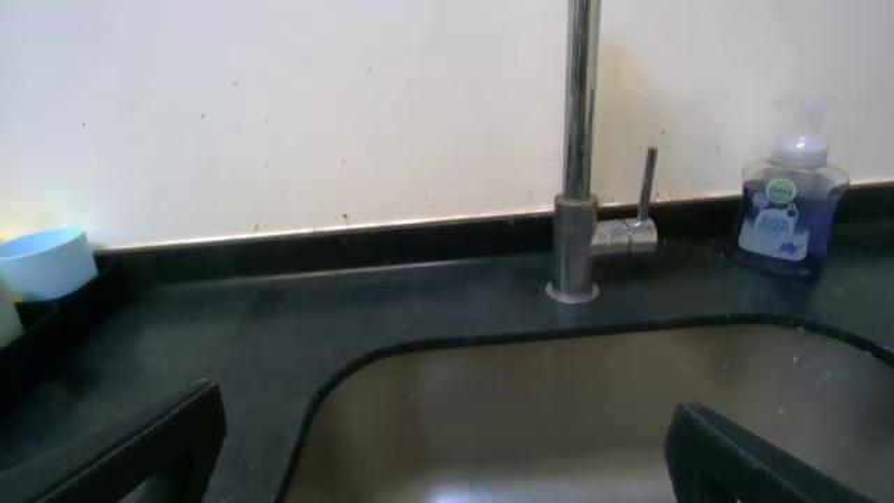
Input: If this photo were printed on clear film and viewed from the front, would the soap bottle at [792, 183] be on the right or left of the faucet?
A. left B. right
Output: B
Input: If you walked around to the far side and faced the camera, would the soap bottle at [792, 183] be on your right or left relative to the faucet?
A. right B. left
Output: B
